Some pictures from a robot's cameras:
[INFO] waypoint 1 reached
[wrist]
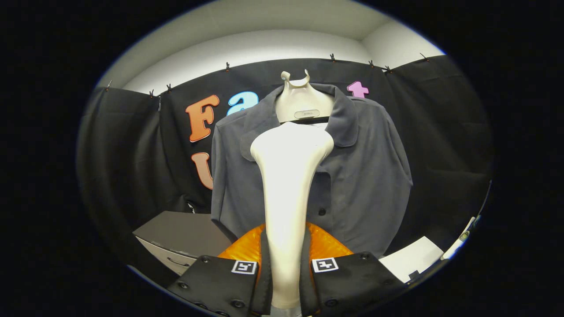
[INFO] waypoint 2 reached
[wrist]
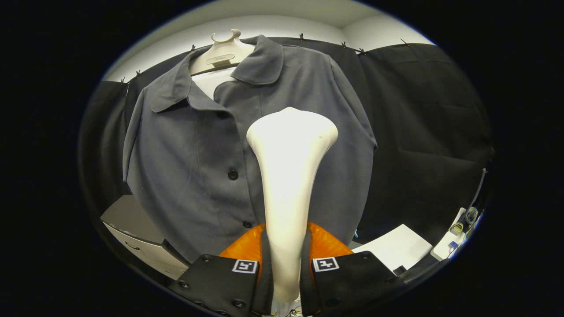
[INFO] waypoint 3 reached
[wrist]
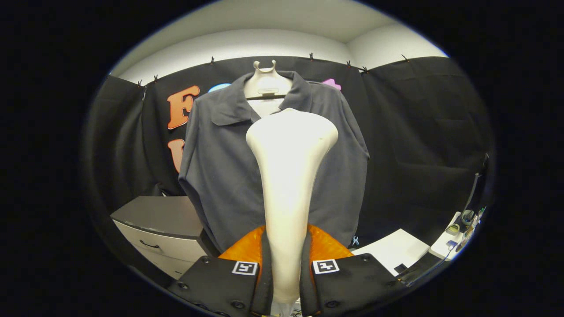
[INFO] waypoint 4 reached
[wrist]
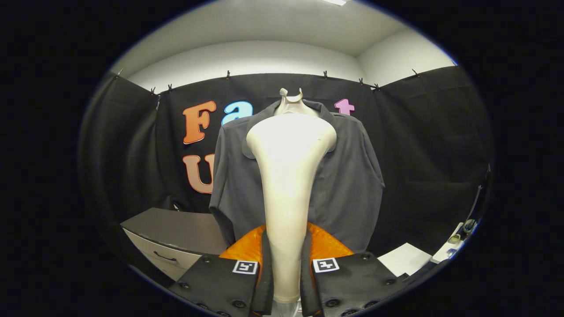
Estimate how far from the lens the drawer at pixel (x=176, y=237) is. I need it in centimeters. It's roughly 31.5 cm from the lens.
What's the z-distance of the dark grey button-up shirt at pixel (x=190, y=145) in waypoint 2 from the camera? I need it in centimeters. It's 17.2 cm away.
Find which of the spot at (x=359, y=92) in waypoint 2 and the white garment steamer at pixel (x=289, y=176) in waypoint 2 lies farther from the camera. The spot at (x=359, y=92) in waypoint 2.
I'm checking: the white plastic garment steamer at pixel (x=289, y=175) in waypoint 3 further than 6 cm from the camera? yes
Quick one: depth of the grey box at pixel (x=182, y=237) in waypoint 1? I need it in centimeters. It's roughly 35.4 cm from the lens.
